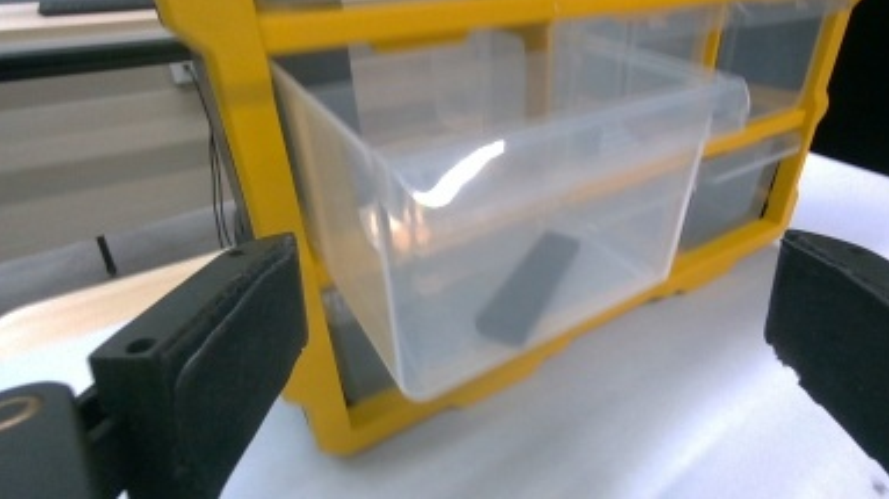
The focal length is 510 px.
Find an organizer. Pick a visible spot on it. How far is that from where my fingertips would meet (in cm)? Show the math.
Where the fingertips would meet: at (528, 254), depth: about 11.4 cm
Organizer: at (493, 205), depth: about 13.7 cm
Ahead = object depth - fingertip depth = 13.7 - 11.4 = 2.3 cm
Right of the fingertips: about -0.7 cm
Down from the fingertips: about -1.2 cm
Straight-line distance = sqrt(ahead^2 + right^2 + down^2) = sqrt(2.3^2 + (-0.7)^2 + (-1.2)^2) = 2.7 cm
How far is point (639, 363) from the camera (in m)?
0.317
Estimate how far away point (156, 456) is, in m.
0.060
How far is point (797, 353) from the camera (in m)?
0.088
